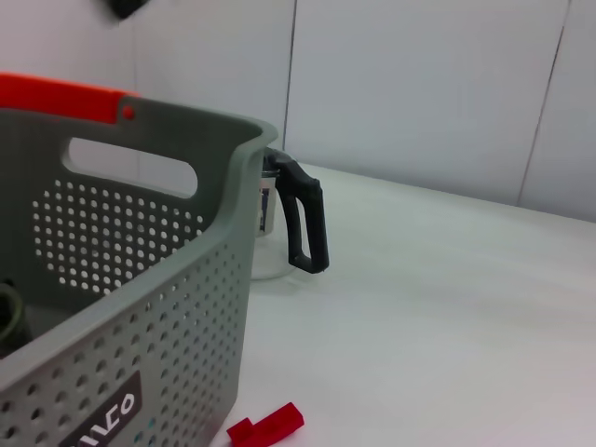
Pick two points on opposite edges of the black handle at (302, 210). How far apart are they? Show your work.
Physical size ≈ 11.4 cm
Opposite edges: (290, 156), (316, 273)
Size in the image = √((316 − 290)² + (273 − 156)²) = 120 px
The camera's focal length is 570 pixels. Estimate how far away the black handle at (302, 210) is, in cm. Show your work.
Distance from the camera = focal length × physical size ÷ size in the image = 570 × 11.4 ÷ 120 = 54.1 cm
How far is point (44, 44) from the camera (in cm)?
48.7
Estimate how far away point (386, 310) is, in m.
0.537
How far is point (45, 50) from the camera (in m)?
0.488
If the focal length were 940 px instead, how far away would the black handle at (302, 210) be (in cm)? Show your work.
Distance from the camera = focal length × physical size ÷ size in the image = 940 × 11.4 ÷ 120 = 89.3 cm
